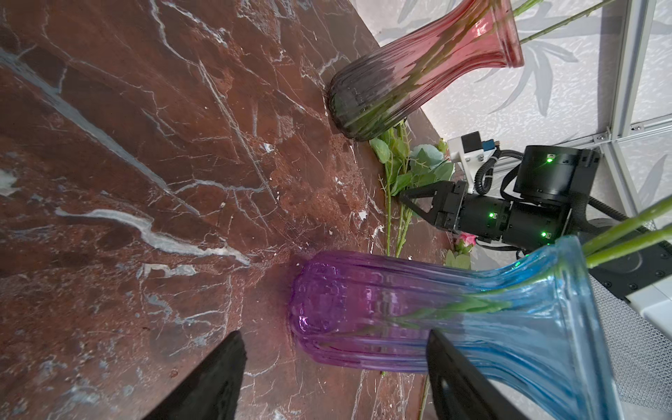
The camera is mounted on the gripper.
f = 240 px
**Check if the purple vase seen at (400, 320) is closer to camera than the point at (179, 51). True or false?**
True

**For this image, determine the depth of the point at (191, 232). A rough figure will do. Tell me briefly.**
Around 19 centimeters.

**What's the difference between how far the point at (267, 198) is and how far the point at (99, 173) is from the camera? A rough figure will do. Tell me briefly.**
Around 9 centimeters deeper.

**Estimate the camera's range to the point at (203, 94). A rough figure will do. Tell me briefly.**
The depth is 22 centimeters.

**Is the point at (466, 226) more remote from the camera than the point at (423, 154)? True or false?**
False

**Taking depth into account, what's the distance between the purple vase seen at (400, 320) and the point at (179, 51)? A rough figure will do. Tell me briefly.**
approx 28 centimeters

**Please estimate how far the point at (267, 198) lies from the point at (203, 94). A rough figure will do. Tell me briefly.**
Around 11 centimeters.

